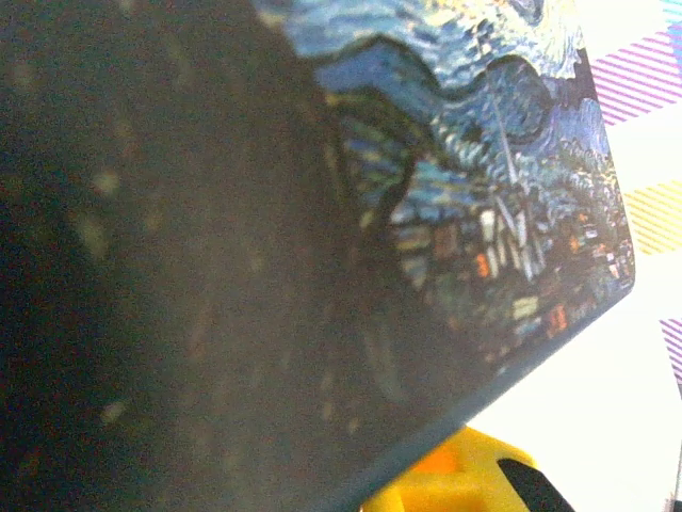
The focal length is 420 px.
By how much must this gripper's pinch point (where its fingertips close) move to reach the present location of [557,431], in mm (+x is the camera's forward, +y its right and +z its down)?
(140, 125, 63)

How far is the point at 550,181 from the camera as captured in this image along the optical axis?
7.4 centimetres

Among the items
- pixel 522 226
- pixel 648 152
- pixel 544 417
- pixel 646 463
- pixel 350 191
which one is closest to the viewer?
pixel 350 191

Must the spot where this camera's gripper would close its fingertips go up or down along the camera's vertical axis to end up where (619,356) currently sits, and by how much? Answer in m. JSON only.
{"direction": "down", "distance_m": 0.049}

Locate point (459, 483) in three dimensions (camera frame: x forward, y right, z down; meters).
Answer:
(0.057, 0.017, 0.031)

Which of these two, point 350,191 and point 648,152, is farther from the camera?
point 648,152

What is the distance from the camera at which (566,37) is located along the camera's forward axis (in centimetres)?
9.6

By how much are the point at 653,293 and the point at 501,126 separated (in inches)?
24.81

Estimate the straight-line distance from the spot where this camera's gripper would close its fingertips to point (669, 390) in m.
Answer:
0.548

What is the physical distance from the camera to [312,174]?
40 millimetres

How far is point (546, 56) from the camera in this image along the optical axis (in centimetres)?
8.5

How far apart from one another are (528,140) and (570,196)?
0.017 m

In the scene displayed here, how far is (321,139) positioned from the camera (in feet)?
0.132

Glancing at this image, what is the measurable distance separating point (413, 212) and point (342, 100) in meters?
0.014

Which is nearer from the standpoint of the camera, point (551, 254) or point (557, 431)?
point (551, 254)

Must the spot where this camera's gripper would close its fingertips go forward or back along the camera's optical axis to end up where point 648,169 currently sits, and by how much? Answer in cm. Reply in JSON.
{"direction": "forward", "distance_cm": 43.3}

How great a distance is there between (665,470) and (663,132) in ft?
1.262

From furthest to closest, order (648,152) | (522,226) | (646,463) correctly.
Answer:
(648,152)
(646,463)
(522,226)

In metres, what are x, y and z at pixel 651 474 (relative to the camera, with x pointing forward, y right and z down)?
(0.352, 0.269, 0.184)

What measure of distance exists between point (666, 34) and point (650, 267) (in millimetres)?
282

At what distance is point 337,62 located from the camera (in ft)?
0.138

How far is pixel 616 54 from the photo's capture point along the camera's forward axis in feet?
1.717

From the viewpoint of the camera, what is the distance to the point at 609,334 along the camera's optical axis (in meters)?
0.344

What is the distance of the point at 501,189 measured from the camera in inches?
2.39

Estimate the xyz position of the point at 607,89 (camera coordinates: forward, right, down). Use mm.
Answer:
(537, 354, -218)

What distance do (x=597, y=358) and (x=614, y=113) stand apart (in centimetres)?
38.6
